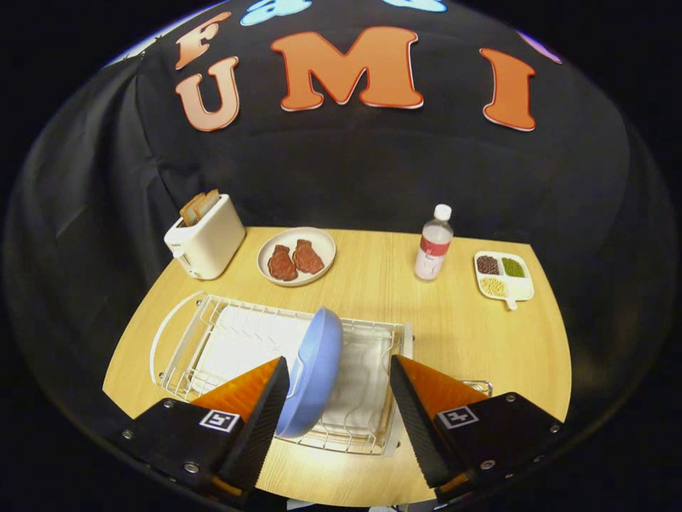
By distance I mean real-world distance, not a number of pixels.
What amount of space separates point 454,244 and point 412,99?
1.405ft

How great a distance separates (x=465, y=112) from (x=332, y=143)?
0.340 m

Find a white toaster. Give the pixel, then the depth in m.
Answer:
(204, 238), 0.471 m

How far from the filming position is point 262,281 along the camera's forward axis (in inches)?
20.55

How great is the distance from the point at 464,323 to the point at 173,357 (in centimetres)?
55.0

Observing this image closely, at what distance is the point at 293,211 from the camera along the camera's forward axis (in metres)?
0.721

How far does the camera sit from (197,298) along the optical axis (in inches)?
19.13

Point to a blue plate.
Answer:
(317,370)

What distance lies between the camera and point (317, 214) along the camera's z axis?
2.319 ft

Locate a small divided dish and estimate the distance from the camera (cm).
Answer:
[504,276], 44.0 cm

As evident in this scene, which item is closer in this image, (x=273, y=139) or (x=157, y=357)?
(x=157, y=357)

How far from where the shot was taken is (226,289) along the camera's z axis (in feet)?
1.672

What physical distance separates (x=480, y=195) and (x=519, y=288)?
0.944ft

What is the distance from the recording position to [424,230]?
41.6 cm

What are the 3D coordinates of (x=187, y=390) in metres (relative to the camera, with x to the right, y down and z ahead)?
(-0.295, 0.292, 0.300)

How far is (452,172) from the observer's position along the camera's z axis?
0.497m

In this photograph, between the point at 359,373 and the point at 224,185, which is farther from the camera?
the point at 224,185

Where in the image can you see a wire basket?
(479, 386)

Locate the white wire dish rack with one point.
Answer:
(209, 340)

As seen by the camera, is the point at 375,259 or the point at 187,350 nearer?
the point at 187,350

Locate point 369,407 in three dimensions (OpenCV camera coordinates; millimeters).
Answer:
(45, 270, 288)

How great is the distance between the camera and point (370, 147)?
1.665 feet

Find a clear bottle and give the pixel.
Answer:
[433, 244]
